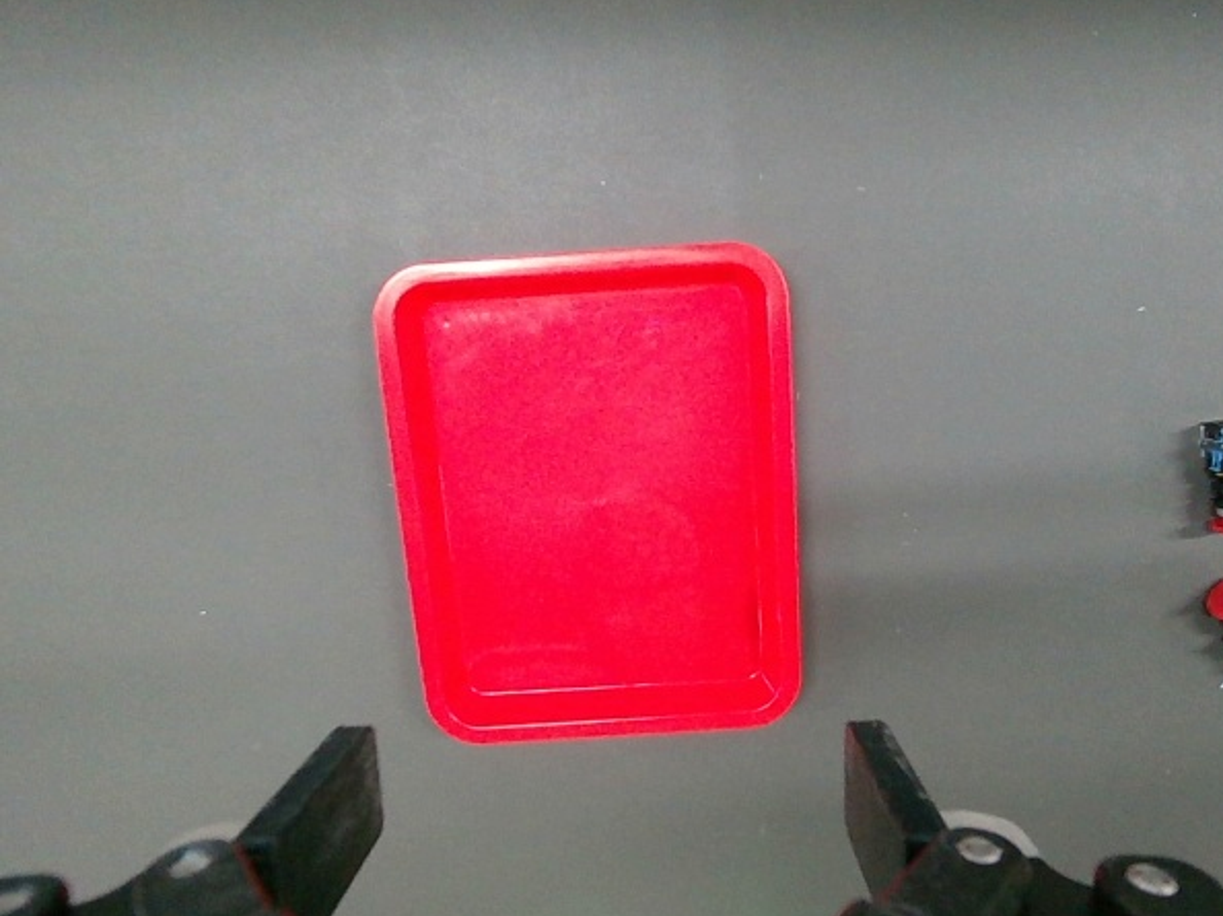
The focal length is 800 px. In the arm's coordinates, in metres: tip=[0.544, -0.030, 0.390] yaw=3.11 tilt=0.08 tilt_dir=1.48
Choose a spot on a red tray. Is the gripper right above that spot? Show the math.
Red tray: pixel (587, 408)
Going straight down, the gripper lands at: (653, 467)
Gap right in the picture ≈ -0.044 m
Gap up in the picture ≈ 0.042 m
Picture right, in the arm's axes = (cos(yaw), sin(yaw)) = (cos(3.11), sin(3.11)) = (-1.000, 0.032)
Picture up, in the arm's axes = (-sin(yaw), cos(yaw)) = (-0.032, -1.000)
Move = gap right * picture right + gap up * picture up = -0.044 * (-1.000, 0.032) + 0.042 * (-0.032, -1.000) = (0.043, -0.043) m
Goal = tip + move = (0.544, -0.030) + (0.043, -0.043) = (0.587, -0.073) m
Distance to move = sqrt(0.043^2 + (-0.043)^2) = 0.061 m
Lined up (within 0.02 m)? 0.061 >= 0.02, so no
